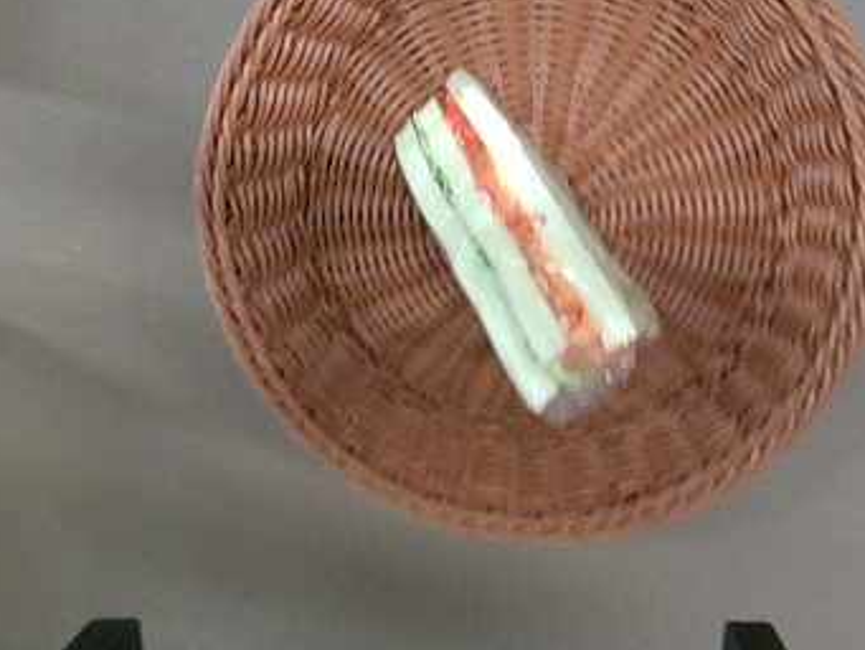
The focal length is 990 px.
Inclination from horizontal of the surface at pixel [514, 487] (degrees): 52°
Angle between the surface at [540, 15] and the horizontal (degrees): 10°
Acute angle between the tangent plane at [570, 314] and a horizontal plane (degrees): 42°
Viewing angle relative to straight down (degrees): 19°
